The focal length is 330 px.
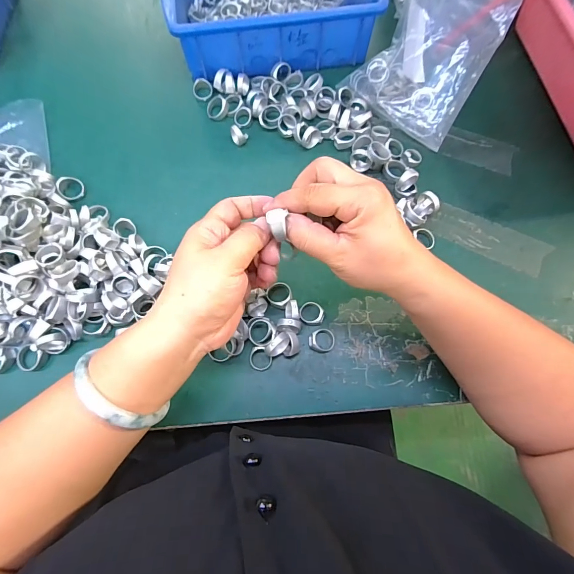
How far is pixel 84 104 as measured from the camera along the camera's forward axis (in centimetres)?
40.8

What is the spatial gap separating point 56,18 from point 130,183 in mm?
299

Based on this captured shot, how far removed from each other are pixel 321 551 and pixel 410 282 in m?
0.162

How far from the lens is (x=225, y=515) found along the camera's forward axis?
0.176 metres

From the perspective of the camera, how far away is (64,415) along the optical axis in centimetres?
20.4

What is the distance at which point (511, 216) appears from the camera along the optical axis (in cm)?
35.7

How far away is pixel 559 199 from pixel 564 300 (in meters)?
0.120

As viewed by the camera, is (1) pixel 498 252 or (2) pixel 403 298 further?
(1) pixel 498 252

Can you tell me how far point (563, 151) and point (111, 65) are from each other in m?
0.564

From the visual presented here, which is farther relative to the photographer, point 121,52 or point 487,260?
point 121,52

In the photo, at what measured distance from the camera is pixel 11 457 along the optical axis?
0.195m

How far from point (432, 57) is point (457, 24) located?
38 millimetres

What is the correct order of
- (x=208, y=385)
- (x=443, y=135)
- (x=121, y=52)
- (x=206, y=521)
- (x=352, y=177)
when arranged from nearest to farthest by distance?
(x=206, y=521), (x=352, y=177), (x=208, y=385), (x=443, y=135), (x=121, y=52)

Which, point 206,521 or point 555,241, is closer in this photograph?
point 206,521

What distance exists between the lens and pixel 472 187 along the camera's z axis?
366mm

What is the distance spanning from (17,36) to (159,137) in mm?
263

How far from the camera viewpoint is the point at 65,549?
0.620ft

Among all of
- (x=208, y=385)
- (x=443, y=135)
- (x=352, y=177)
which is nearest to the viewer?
(x=352, y=177)

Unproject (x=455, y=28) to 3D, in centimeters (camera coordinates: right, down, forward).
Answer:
(20.0, -30.6, 39.1)

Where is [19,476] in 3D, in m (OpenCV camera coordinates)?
(-0.156, 0.110, 0.192)

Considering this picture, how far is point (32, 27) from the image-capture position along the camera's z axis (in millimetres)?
447

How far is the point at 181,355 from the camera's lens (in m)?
0.216

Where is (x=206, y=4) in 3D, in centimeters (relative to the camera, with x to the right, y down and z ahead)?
(-10.8, -38.1, 44.6)
